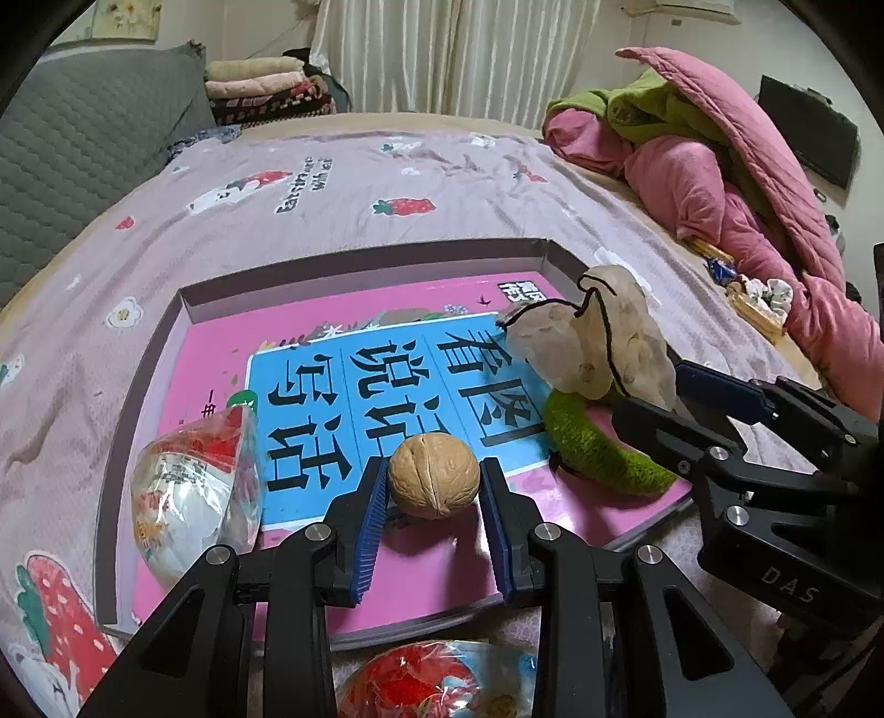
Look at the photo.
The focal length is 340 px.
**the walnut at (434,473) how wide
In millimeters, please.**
It measures about 30 mm.

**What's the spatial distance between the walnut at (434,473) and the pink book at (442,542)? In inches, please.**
1.5 in

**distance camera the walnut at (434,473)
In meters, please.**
It's 0.104 m away.

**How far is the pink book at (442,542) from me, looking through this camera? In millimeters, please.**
Approximately 123 mm.

